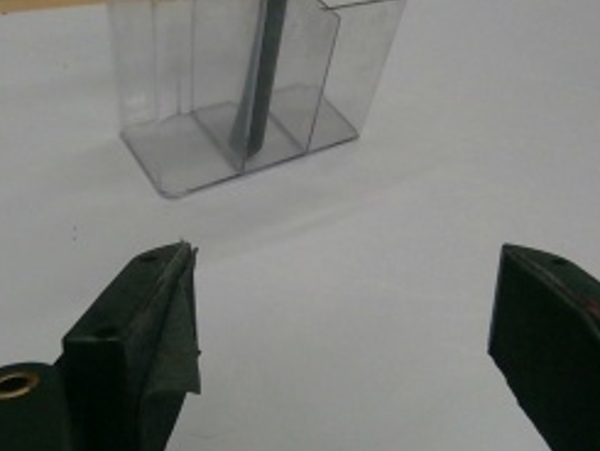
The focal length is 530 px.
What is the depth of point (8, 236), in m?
0.227
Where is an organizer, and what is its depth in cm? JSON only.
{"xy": [248, 57], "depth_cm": 21.9}
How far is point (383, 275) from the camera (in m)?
0.252
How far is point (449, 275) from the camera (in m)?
0.260
